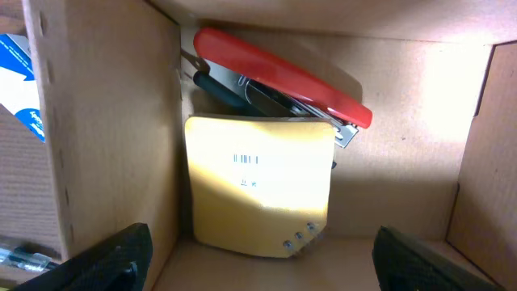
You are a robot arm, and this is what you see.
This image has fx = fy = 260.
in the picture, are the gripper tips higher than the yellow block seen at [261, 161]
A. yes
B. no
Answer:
B.
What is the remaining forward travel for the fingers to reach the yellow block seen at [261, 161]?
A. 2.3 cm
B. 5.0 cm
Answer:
B.
